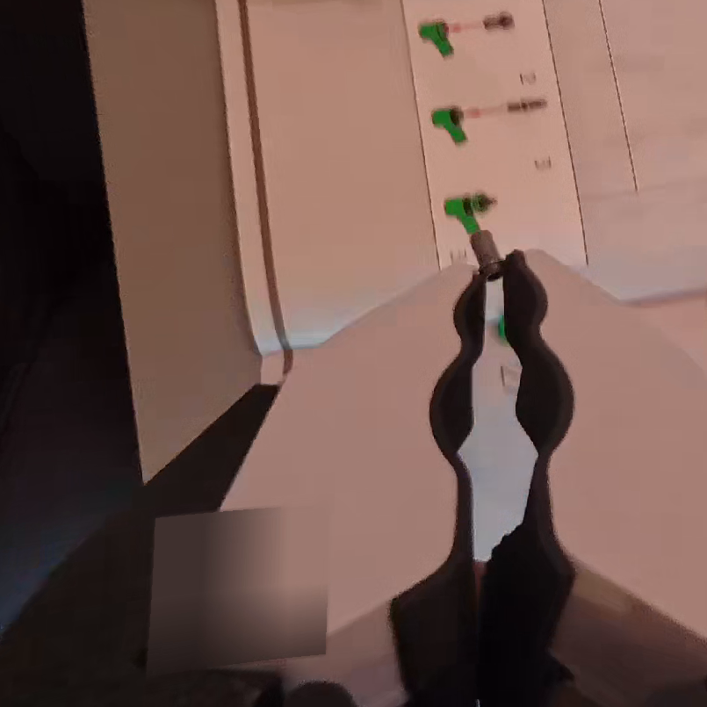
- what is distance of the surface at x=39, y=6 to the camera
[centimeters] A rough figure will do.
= 34
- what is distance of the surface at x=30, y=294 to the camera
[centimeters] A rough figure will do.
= 33
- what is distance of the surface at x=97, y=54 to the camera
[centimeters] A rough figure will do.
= 20
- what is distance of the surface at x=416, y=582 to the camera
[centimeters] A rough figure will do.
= 7
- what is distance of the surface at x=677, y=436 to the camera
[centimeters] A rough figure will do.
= 8
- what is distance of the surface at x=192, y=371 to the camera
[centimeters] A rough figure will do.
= 19
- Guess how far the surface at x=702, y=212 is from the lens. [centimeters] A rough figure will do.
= 17
